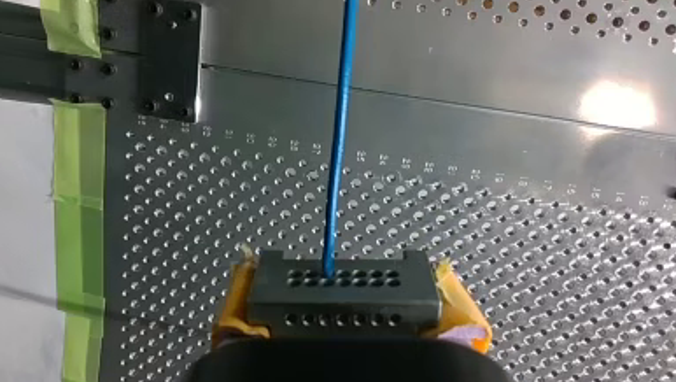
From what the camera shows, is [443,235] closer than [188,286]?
Yes

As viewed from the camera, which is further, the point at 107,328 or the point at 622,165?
the point at 107,328

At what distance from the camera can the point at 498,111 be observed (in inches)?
17.35

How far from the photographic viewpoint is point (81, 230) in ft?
1.68

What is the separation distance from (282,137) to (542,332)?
0.30 metres

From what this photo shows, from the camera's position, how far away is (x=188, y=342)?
53.0cm

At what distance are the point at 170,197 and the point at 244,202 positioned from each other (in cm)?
7.0

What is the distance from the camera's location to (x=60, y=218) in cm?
51.0

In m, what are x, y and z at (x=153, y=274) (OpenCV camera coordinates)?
(-0.181, 0.082, 0.514)

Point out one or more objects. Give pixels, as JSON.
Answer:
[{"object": "connector", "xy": [345, 309]}]

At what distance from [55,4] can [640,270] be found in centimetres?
55.2

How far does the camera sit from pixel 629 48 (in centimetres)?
41.7

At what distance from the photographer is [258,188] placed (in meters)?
0.48

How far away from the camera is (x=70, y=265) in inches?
20.57

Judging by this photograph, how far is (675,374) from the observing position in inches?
18.91

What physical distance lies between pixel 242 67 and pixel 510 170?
0.803ft

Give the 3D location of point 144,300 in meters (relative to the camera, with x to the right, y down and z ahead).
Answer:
(-0.193, 0.109, 0.523)

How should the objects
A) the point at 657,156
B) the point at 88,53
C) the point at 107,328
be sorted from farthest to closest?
1. the point at 107,328
2. the point at 88,53
3. the point at 657,156
